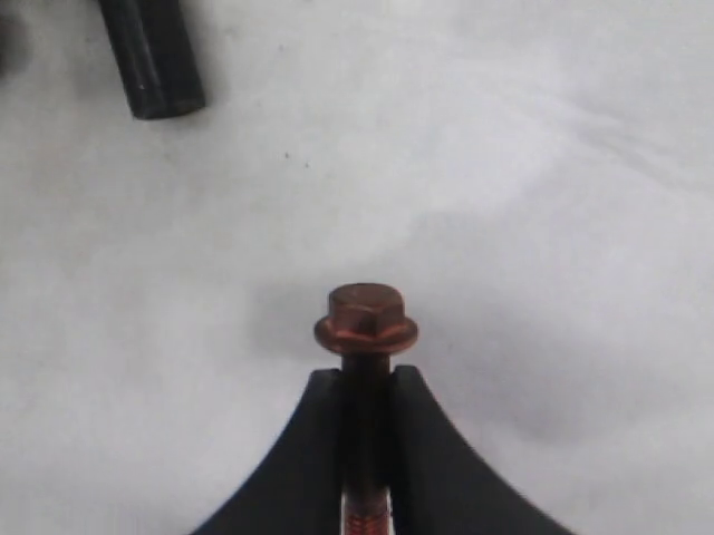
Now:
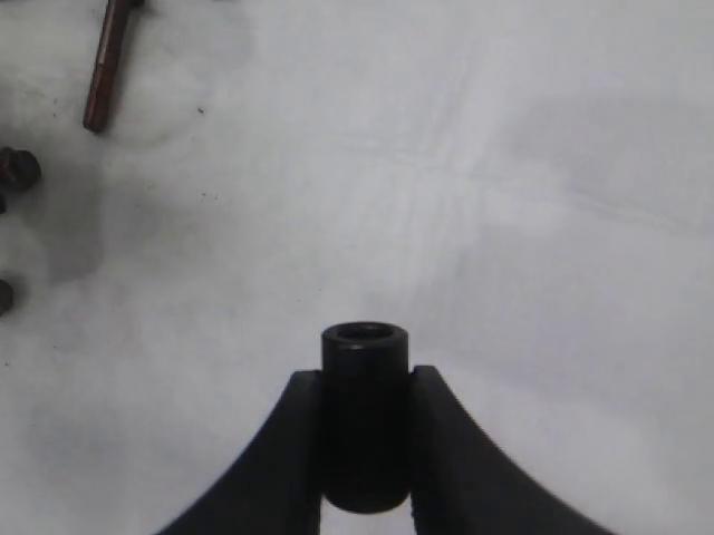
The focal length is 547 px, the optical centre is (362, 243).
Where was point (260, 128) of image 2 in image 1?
[425, 58]
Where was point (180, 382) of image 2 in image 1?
[217, 454]
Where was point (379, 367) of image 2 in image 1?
moved
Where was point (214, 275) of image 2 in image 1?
[296, 306]
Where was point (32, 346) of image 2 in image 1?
out of view
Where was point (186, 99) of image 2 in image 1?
out of view
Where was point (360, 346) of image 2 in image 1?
moved
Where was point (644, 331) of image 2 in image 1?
out of view
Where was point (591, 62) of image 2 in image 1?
out of view
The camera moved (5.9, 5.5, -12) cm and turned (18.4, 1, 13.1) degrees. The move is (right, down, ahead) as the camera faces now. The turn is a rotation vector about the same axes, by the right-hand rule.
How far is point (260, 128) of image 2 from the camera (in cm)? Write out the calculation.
Match in image 1: (425, 58)
Lens distortion: small
With the camera's turn undone = (425, 58) rotated by (-18.4, -1, -13.1) degrees = (390, 231)
Parallax in x = 390 - 260 = 130 px
Pixels from centre = 390 - 362 = 28 px
Depth = (focal length * move right - pixels from centre * move ahead) / parallax = (547 * 5.9 - 28 * (-12)) / 130 = (3227.3 - (-336)) / 130 = 3563.3 / 130 = 27.4 cm
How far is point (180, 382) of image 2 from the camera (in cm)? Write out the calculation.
Match in image 1: (217, 454)
Lens distortion: small
With the camera's turn undone = (217, 454) rotated by (-18.4, -1, -13.1) degrees = (260, 733)
Parallax in y = 733 - 382 = 351 px
Pixels from centre = 733 - 243 = 490 px
Depth = (focal length * move down - pixels from centre * move ahead) / parallax = (547 * 5.5 - 490 * (-12)) / 351 = (3008.5 - (-5880)) / 351 = 8888.5 / 351 = 25.3 cm
